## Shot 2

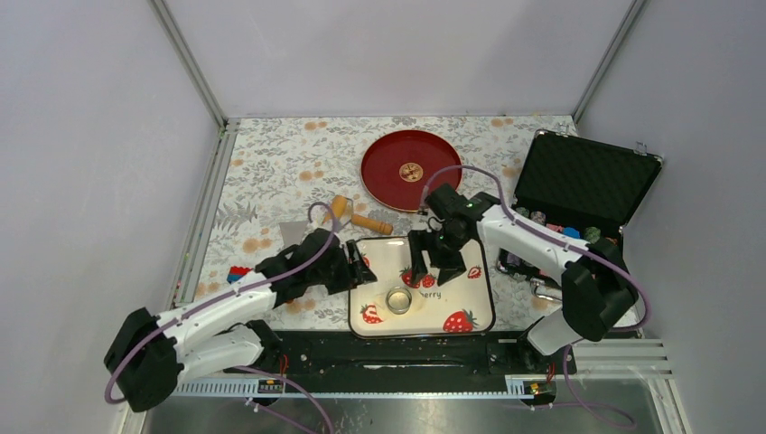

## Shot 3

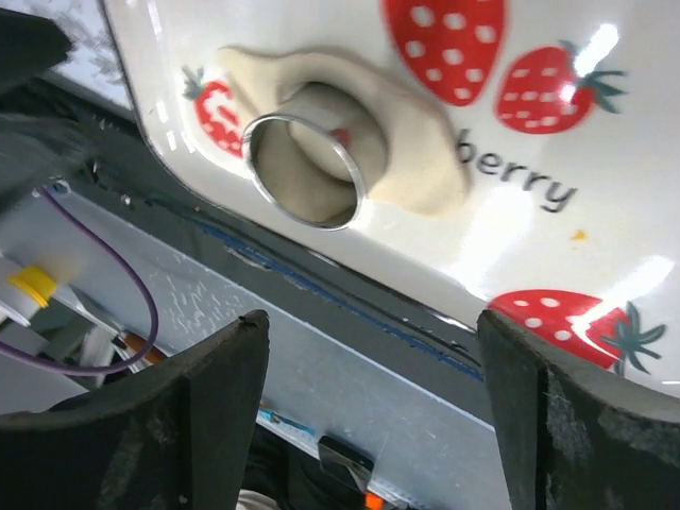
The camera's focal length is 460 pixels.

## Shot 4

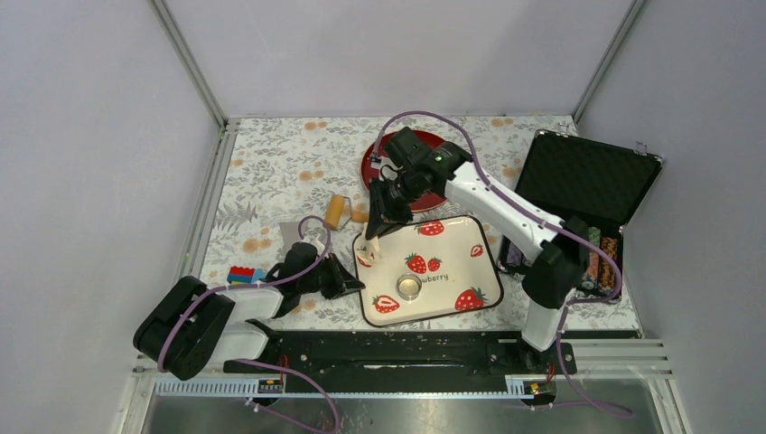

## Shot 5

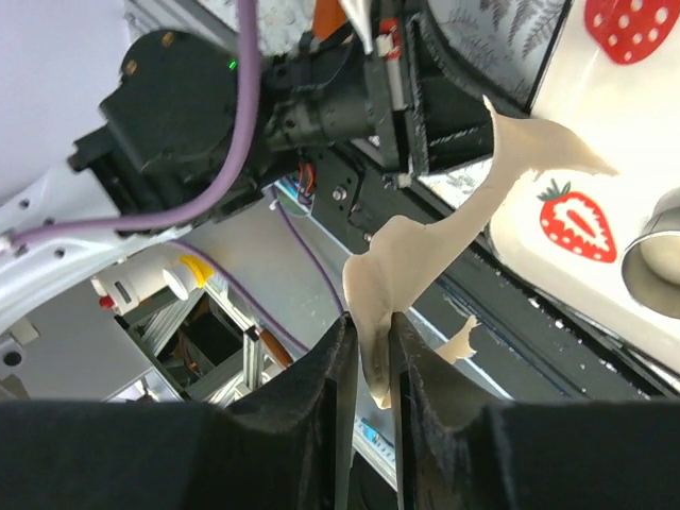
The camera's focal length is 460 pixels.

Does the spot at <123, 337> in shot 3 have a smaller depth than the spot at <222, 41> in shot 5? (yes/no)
No.
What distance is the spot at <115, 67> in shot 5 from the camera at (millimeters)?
654
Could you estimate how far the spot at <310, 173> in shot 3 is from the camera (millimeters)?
240
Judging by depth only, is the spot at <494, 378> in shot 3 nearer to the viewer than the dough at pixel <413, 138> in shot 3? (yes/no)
Yes.
